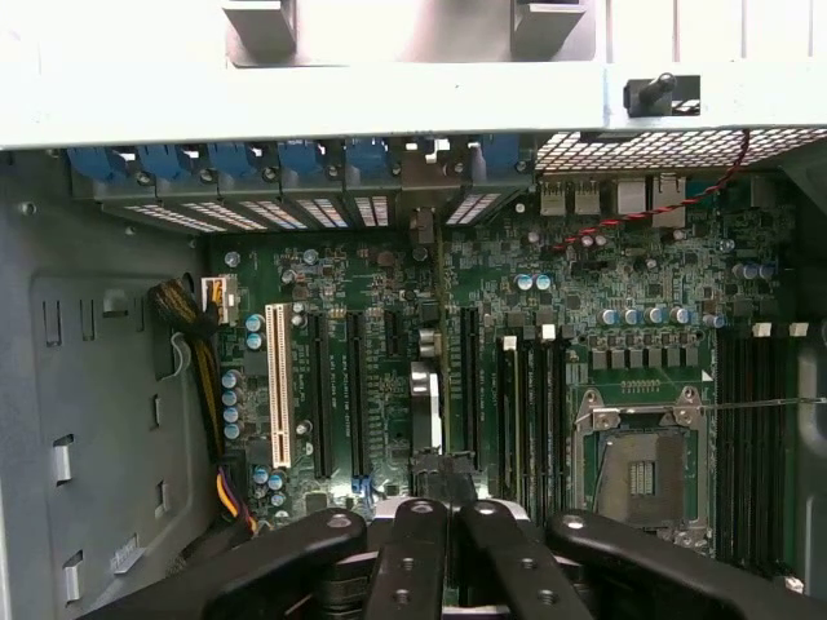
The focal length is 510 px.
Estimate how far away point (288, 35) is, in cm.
26.7
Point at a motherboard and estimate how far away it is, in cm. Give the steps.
Position in the image: (601, 368)
Edges: (222, 384), (792, 369)
Span in pixels = √((792 - 222)² + (384 - 369)²) = 570 px
Physical span ≈ 31.5 cm
Depth = focal length × physical span / span in pixels = 510 × 31.5 / 570 = 28.2 cm
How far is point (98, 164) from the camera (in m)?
0.15
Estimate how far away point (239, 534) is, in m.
0.22
